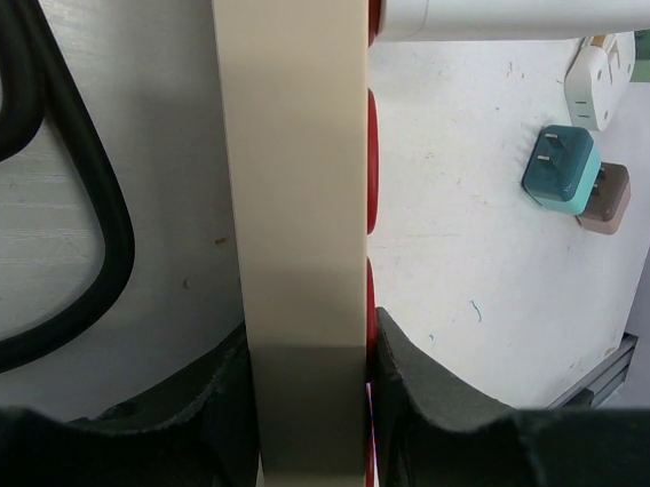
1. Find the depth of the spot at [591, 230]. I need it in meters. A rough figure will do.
0.34
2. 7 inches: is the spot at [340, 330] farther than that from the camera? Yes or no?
No
